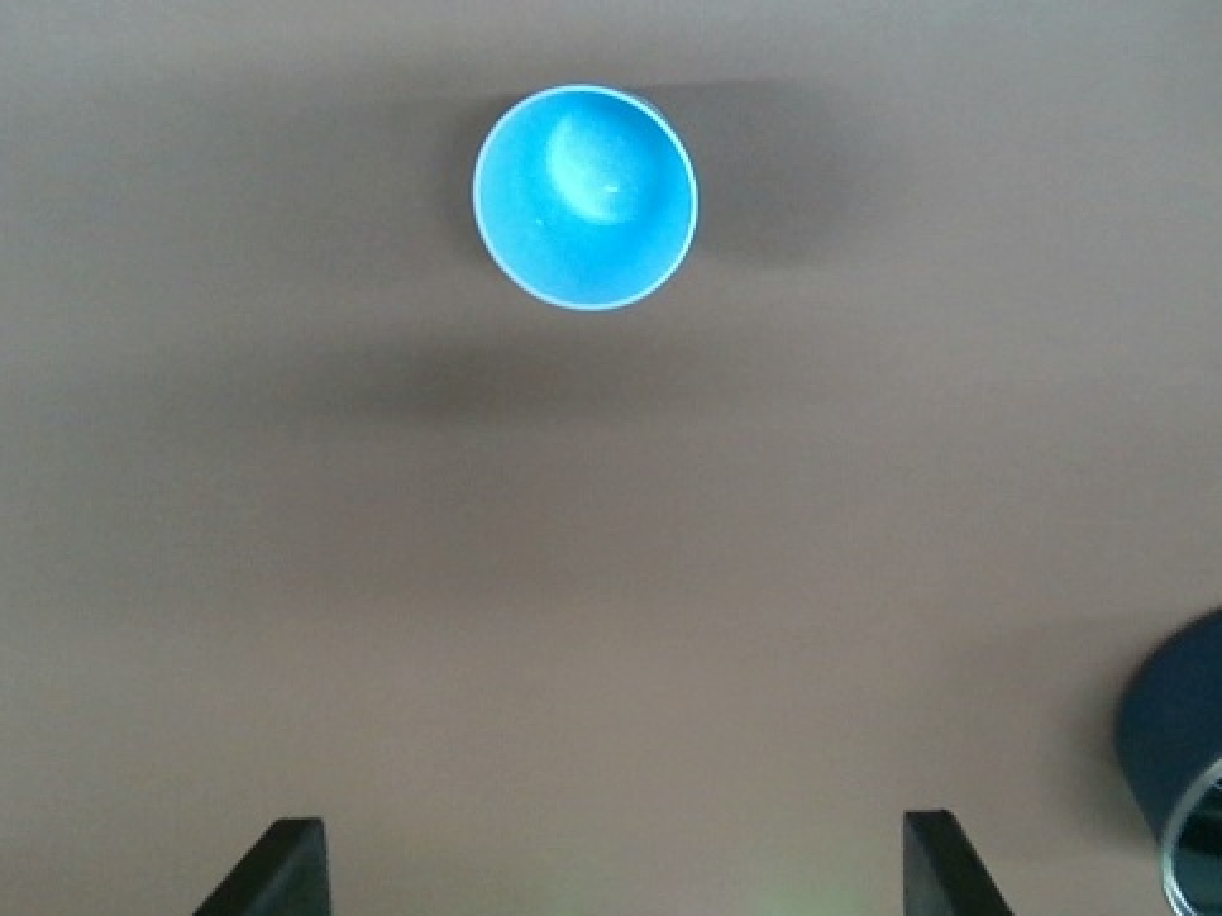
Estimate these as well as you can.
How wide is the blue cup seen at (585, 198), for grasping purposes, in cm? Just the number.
7.8
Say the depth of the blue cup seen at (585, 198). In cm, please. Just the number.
40.4
